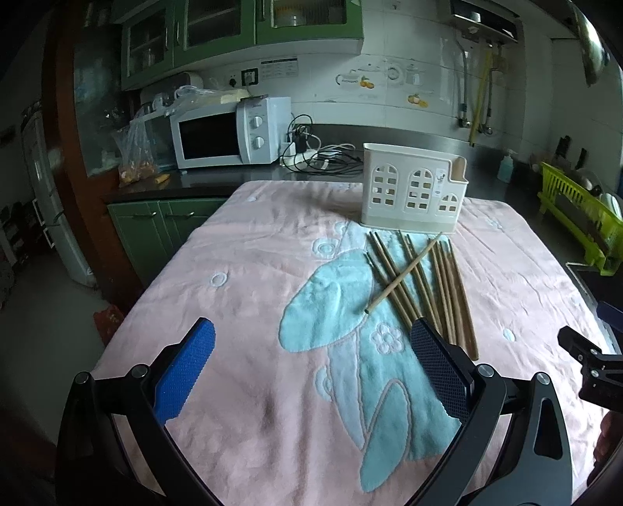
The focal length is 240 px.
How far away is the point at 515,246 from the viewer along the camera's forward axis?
372 mm

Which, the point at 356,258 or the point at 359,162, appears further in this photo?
the point at 359,162

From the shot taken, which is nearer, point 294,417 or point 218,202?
point 294,417

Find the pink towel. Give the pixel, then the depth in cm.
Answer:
(253,311), 27.3 cm

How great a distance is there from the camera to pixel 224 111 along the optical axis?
701mm

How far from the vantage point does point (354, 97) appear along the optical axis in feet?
3.02

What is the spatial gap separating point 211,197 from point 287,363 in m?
0.65

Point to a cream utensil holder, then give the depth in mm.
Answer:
(413, 195), 379 mm

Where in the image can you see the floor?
(47, 311)

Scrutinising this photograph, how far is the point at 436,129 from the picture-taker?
0.93 meters

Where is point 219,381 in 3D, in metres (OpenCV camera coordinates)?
(-0.093, 0.127, 0.197)

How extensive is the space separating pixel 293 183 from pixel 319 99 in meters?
0.62

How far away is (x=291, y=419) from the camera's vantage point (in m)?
0.17

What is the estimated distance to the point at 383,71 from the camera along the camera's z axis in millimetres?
817

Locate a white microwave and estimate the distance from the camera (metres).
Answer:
[230,132], 0.746 metres

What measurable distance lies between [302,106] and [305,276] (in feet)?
3.16

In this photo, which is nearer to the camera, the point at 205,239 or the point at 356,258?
the point at 356,258

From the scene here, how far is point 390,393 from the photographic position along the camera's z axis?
19.0cm

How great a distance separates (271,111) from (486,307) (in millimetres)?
809

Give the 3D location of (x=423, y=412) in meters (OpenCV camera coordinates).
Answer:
(0.101, 0.150, 0.168)

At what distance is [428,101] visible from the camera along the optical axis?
861mm
